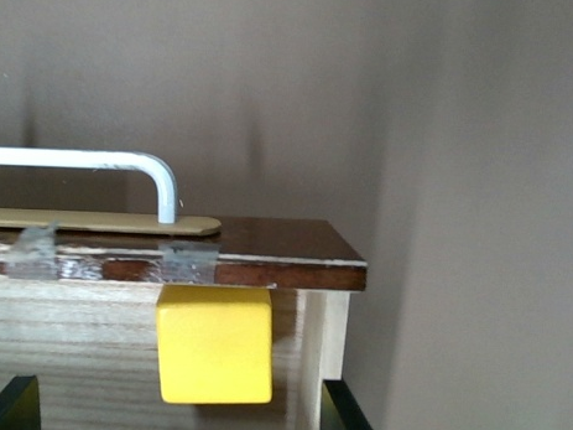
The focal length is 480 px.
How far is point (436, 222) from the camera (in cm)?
36.7
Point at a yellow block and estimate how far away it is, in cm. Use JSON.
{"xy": [214, 329], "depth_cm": 20.5}
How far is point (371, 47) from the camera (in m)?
0.34
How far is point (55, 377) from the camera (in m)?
0.27
